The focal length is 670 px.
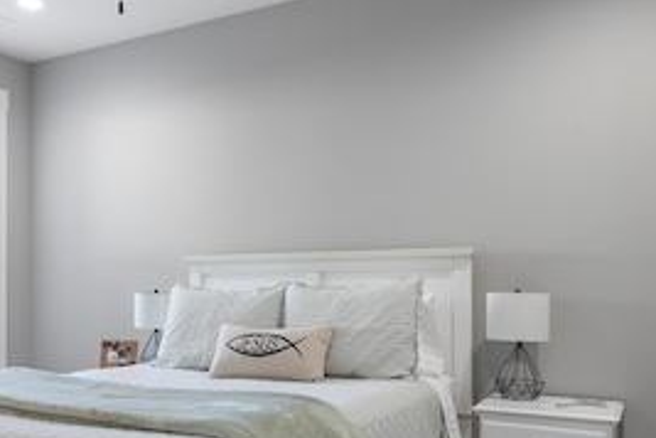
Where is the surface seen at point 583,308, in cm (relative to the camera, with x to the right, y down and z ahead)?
(107, 40, 304)

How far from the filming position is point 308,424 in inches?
72.3

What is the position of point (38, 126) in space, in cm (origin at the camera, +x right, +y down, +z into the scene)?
(-203, -63, 449)

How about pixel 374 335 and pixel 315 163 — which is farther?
pixel 315 163

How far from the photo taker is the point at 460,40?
338 centimetres

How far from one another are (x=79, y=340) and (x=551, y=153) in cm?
300

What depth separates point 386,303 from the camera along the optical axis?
116 inches

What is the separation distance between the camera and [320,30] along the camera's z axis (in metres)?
3.69

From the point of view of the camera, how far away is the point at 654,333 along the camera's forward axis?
2919 millimetres

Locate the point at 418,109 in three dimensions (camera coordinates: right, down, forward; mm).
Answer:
(412, -511, 3428)

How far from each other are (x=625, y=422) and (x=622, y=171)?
1.04 meters

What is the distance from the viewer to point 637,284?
297cm

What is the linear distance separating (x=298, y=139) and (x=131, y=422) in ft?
7.44

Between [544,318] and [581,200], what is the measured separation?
581 millimetres

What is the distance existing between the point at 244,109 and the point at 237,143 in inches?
7.7

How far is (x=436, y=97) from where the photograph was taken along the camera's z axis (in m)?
3.40

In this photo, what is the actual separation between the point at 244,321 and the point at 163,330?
62 cm

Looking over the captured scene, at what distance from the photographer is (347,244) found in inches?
138

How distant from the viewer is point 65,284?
4.28 meters

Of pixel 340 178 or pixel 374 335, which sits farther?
pixel 340 178
